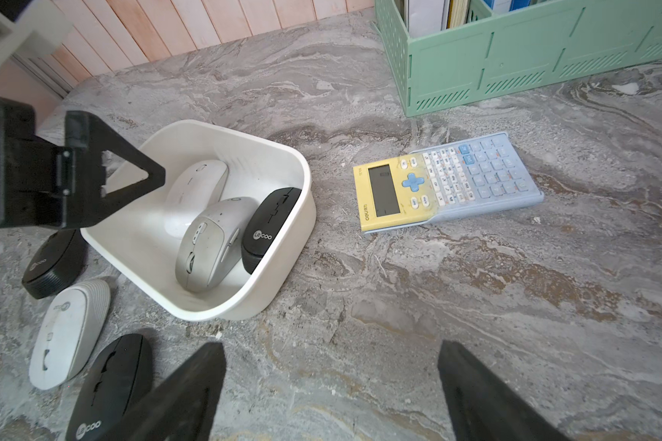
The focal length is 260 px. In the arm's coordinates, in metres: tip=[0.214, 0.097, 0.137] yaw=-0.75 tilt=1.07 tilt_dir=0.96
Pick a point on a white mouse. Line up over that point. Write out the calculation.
White mouse: pixel (75, 314)
Where the gripper would land: (376, 376)
Gap right in the picture ≈ -0.303 m
Gap up in the picture ≈ 0.050 m
Picture right, in the arm's axes = (cos(yaw), sin(yaw)) = (cos(-0.75), sin(-0.75)) = (0.732, -0.682)
Picture up, in the arm's axes = (-sin(yaw), cos(yaw)) = (0.682, 0.732)
Move = gap right × picture right + gap up × picture up = -0.303 × (0.732, -0.682) + 0.050 × (0.682, 0.732) = (-0.188, 0.243) m
Goal = tip + move = (0.214, 0.097) + (-0.188, 0.243) = (0.026, 0.340) m
Distance to move = √((-0.188)² + 0.243²) = 0.307 m
Already lined up (within 0.02 m)? 0.307 ≥ 0.02, so no
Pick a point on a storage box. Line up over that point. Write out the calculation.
Storage box: pixel (131, 240)
Where the gripper would land: (376, 376)
Gap right in the picture ≈ -0.277 m
Gap up in the picture ≈ 0.129 m
Picture right, in the arm's axes = (cos(yaw), sin(yaw)) = (cos(-0.75), sin(-0.75)) = (0.732, -0.682)
Picture up, in the arm's axes = (-sin(yaw), cos(yaw)) = (0.682, 0.732)
Move = gap right × picture right + gap up × picture up = -0.277 × (0.732, -0.682) + 0.129 × (0.682, 0.732) = (-0.115, 0.283) m
Goal = tip + move = (0.214, 0.097) + (-0.115, 0.283) = (0.099, 0.380) m
Distance to move = √((-0.115)² + 0.283²) = 0.305 m
Already lined up (within 0.02 m)? 0.305 ≥ 0.02, so no
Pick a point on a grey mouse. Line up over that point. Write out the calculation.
Grey mouse: pixel (209, 251)
Where the gripper would land: (376, 376)
Gap right in the picture ≈ -0.152 m
Gap up in the picture ≈ 0.097 m
Picture right, in the arm's axes = (cos(yaw), sin(yaw)) = (cos(-0.75), sin(-0.75)) = (0.732, -0.682)
Picture up, in the arm's axes = (-sin(yaw), cos(yaw)) = (0.682, 0.732)
Move = gap right × picture right + gap up × picture up = -0.152 × (0.732, -0.682) + 0.097 × (0.682, 0.732) = (-0.045, 0.175) m
Goal = tip + move = (0.214, 0.097) + (-0.045, 0.175) = (0.169, 0.272) m
Distance to move = √((-0.045)² + 0.175²) = 0.181 m
Already lined up (within 0.02 m)? 0.181 ≥ 0.02, so no
